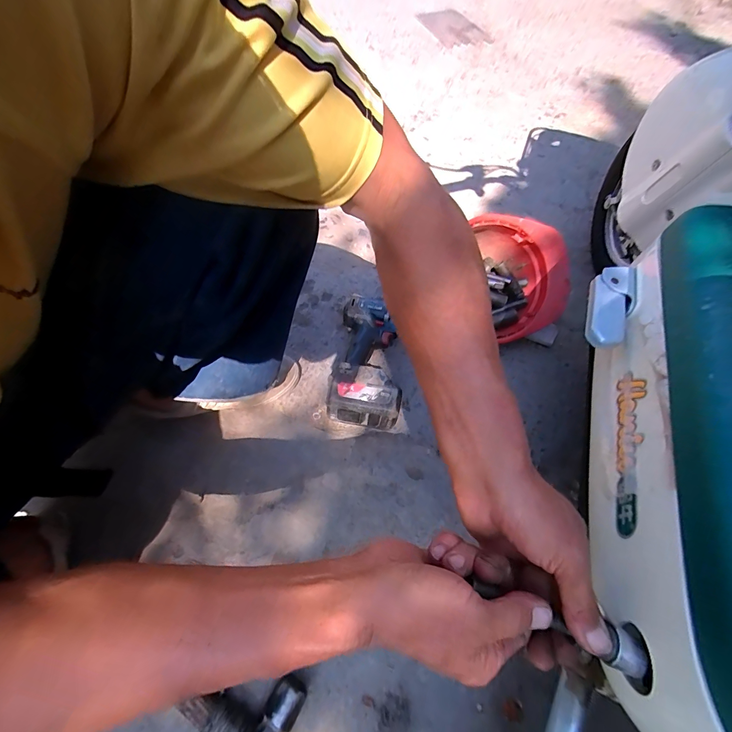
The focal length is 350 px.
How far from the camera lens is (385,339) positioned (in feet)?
2.067

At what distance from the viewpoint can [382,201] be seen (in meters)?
0.271

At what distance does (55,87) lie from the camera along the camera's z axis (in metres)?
0.146

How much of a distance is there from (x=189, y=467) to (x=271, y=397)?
6.38 inches

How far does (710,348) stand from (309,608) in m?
0.368

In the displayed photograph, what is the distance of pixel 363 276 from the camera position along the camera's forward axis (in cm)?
74.6

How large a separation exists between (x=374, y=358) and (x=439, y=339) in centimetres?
38.2

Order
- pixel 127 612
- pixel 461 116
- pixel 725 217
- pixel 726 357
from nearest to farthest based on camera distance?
pixel 127 612 → pixel 726 357 → pixel 725 217 → pixel 461 116

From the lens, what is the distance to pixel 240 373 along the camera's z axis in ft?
1.478

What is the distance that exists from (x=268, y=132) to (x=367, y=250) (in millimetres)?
612

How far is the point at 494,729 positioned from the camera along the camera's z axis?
0.412m

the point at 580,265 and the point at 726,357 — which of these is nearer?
the point at 726,357

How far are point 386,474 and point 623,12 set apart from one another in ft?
7.710

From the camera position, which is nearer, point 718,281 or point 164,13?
point 164,13

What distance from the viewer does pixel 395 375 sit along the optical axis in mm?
635

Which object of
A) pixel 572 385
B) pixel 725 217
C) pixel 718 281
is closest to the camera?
pixel 718 281

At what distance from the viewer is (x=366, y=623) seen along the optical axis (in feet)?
0.693

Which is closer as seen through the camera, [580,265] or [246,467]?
[246,467]

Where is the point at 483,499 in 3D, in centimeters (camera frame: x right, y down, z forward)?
(8.7, 9.9, 25.9)

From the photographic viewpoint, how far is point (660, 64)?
1279 mm

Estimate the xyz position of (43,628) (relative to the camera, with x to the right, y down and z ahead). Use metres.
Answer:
(-0.187, 0.152, 0.202)

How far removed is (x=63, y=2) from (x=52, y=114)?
44 millimetres

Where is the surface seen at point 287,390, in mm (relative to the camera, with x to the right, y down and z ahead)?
(-133, 42, 594)
